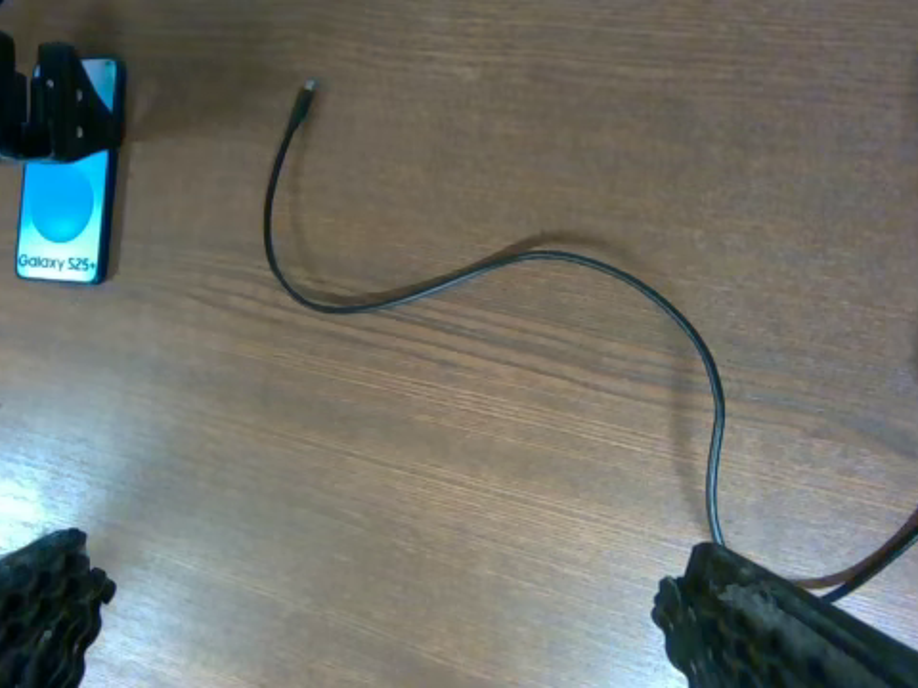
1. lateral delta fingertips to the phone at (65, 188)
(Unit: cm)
left by 23.3
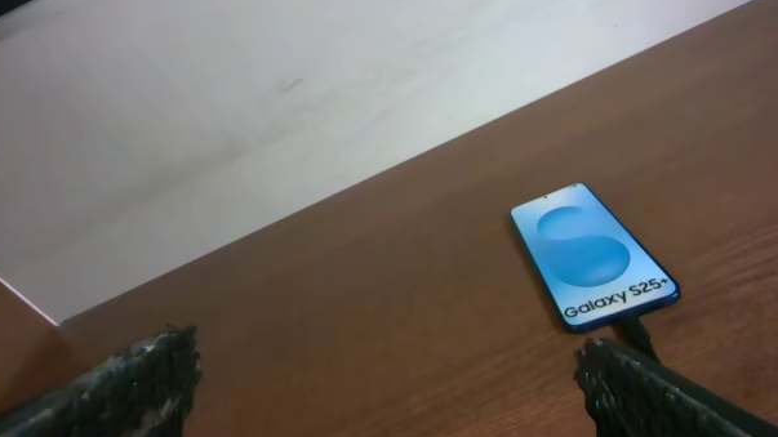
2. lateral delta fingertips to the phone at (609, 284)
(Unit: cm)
right by 14.9
